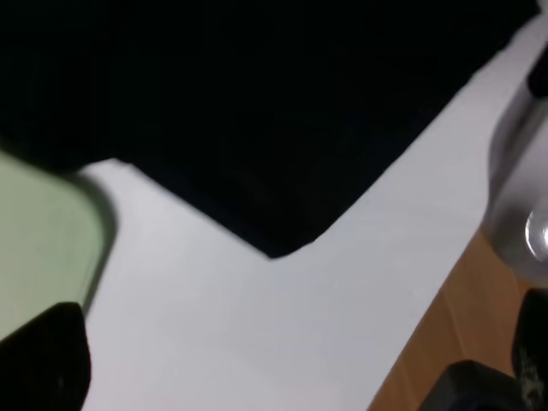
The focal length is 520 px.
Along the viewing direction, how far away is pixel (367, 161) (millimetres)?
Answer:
Looks like 321 mm.
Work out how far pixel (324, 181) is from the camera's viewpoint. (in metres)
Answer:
It's 0.326 m away.
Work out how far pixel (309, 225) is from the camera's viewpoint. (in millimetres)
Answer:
Roughly 335 mm.
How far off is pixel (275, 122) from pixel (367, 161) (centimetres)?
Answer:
About 6.2 cm, straight-line.
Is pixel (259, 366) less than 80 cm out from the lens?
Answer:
yes
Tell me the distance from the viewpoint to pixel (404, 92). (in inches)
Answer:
12.1 in, roughly.
